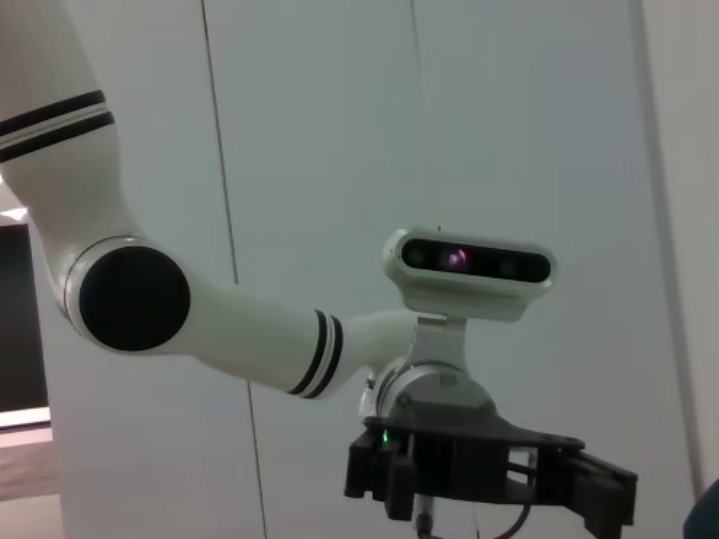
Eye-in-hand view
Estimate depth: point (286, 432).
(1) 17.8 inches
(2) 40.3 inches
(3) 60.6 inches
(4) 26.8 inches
3

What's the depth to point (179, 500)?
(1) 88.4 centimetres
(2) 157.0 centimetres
2

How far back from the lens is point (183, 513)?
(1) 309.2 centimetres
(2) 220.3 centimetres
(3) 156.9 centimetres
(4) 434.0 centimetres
3

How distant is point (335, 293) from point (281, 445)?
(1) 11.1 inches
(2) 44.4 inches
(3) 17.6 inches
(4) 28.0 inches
1

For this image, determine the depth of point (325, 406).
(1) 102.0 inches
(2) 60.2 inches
2

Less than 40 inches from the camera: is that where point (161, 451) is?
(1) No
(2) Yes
1

